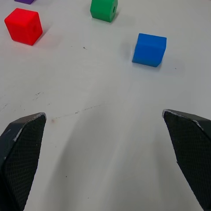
Need depth of the blue cube @ 149,49 from the camera.
Approx. 172 mm
The blue cube @ 149,49: how wide?
Approx. 29 mm
